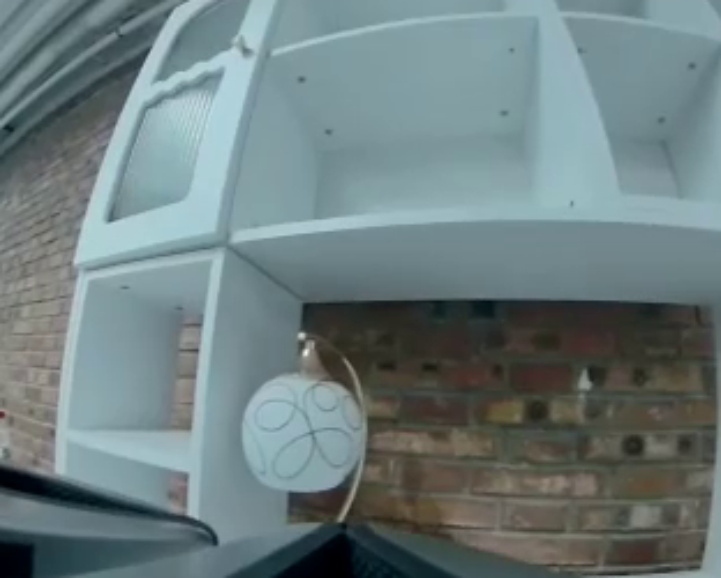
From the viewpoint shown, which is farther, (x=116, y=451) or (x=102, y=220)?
(x=102, y=220)

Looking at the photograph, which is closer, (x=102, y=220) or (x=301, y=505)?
(x=102, y=220)

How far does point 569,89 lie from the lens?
1.162 ft

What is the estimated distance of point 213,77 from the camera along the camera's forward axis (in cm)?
49.3

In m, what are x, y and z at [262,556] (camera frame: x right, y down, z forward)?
(-0.025, 0.067, 0.070)

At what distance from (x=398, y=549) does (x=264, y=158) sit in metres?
0.50

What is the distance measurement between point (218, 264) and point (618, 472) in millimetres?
665

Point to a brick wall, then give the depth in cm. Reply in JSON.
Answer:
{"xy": [541, 398], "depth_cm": 51.2}

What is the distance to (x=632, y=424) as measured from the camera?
45.7 centimetres

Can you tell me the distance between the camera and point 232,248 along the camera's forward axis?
402mm

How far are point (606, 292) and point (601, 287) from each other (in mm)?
22

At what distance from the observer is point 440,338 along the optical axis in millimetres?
589

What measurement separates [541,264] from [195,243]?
16.09 inches

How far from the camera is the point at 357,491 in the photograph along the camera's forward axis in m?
0.54

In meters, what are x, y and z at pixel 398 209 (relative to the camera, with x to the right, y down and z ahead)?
(0.067, -0.142, 0.619)

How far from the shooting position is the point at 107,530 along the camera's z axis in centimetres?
6.6

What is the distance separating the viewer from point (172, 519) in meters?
0.09

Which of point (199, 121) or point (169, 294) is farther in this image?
point (169, 294)
